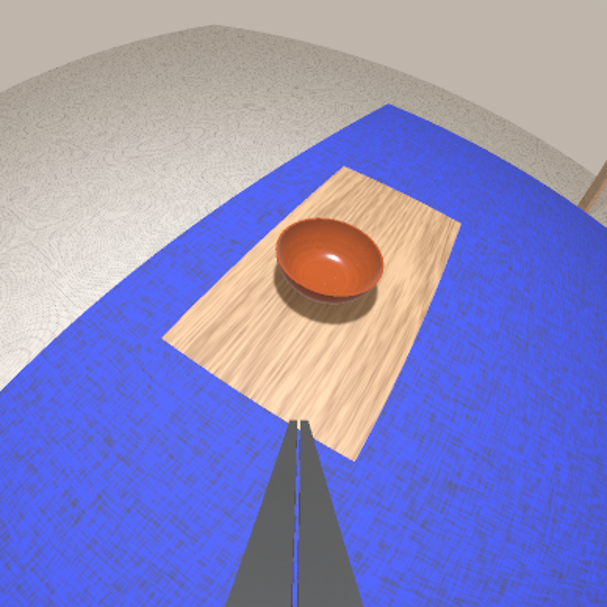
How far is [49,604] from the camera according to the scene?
0.18 m

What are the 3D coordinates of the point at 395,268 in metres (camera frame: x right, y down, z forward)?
(0.126, -0.048, 0.491)

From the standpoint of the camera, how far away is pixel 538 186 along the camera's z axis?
0.78 metres

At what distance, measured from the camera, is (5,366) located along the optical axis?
1.01m

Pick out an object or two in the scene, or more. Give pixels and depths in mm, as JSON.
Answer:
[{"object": "bowl", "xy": [329, 260], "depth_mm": 474}]

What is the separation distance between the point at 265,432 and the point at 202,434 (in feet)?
0.19

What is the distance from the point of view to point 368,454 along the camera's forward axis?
1.082 feet

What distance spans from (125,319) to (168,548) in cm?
24.6

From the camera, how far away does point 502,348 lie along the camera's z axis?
436 millimetres

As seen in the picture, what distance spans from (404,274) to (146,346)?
1.116 ft

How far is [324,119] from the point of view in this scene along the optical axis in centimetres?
248.1

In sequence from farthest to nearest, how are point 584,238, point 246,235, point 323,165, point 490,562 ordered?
1. point 584,238
2. point 323,165
3. point 246,235
4. point 490,562

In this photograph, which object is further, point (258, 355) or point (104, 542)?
point (258, 355)

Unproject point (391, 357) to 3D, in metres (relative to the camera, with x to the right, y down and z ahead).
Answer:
(0.100, 0.061, 0.402)

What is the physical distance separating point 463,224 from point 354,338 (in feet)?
1.11

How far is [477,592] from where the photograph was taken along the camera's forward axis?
0.25 meters

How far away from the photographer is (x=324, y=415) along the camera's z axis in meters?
0.35
